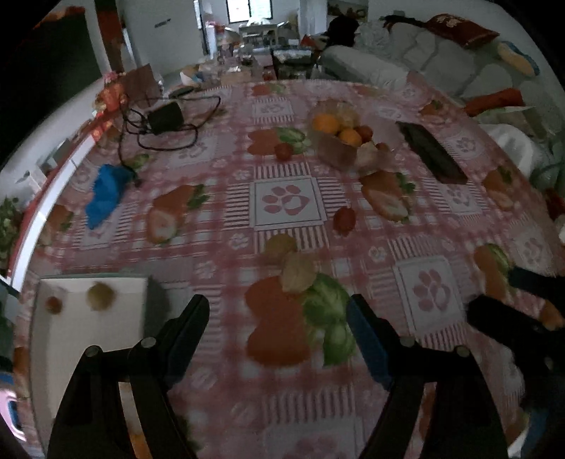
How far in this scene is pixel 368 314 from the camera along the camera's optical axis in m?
0.088

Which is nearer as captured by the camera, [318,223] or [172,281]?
[172,281]

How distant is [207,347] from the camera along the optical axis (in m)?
0.148

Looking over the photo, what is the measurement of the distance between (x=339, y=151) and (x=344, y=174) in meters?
0.034

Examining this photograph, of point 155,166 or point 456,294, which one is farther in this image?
point 155,166

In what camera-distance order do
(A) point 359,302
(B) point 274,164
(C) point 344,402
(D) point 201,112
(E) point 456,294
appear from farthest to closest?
(D) point 201,112, (B) point 274,164, (E) point 456,294, (C) point 344,402, (A) point 359,302

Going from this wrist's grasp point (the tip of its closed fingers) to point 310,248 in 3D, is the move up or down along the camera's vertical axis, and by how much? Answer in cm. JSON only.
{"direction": "up", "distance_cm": 2.8}

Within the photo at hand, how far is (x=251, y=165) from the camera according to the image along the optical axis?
259mm

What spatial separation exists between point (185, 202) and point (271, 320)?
0.531ft

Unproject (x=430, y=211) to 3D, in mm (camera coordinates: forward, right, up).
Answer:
(210, 182, 35)

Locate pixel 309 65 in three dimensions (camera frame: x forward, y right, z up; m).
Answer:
(0.598, 0.118, 0.645)

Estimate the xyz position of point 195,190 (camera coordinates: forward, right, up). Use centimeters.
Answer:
(24.1, -9.8, 6.0)

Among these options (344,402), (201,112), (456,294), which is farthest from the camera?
(201,112)

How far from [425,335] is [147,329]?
22.2 cm

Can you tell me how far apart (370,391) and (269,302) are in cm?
10.8

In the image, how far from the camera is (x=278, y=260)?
0.568 feet

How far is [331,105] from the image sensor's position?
25.1cm

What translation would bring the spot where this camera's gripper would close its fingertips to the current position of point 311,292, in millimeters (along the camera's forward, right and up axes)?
(40, 28, -6)

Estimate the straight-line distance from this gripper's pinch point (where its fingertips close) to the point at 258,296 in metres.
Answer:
0.044

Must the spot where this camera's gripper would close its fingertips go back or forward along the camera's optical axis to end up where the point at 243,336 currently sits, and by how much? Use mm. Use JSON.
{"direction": "forward", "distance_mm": 23}

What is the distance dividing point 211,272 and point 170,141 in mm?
270

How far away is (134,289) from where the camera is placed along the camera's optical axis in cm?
16.3

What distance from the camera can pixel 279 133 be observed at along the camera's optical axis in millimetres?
298

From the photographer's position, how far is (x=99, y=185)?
0.843ft

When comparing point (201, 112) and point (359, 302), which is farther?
point (201, 112)

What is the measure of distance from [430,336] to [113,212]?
0.389 meters

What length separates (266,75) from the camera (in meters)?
0.701
